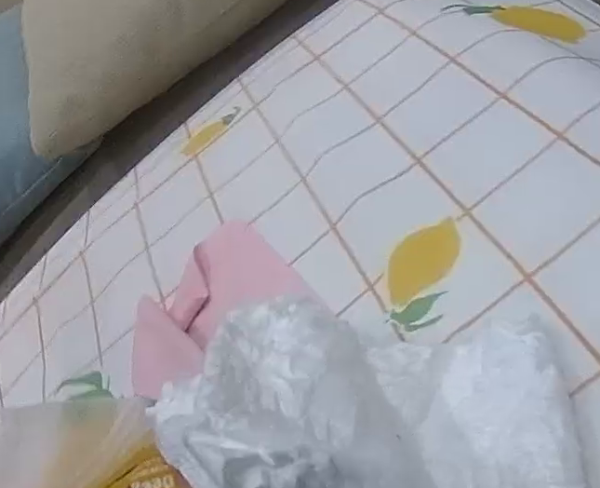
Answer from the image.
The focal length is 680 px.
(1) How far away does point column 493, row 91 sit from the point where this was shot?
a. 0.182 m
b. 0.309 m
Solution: b.
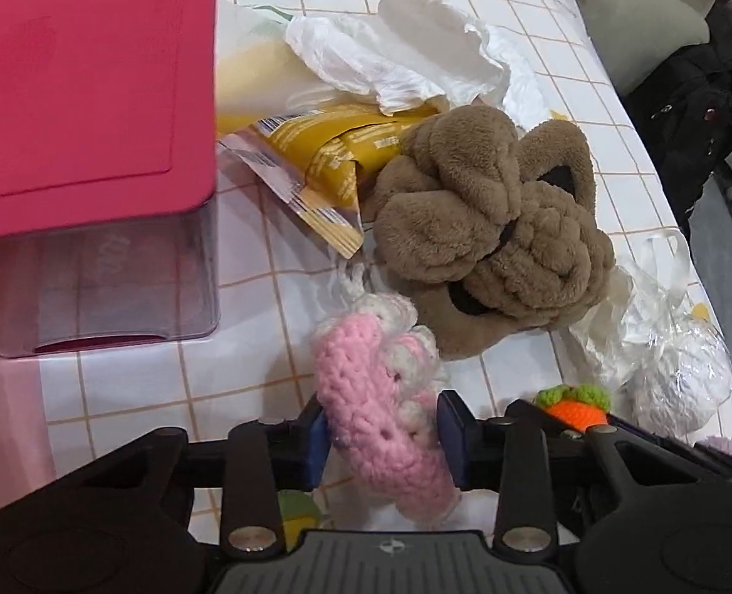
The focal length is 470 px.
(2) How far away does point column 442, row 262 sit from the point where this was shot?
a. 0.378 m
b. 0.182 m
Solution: b.
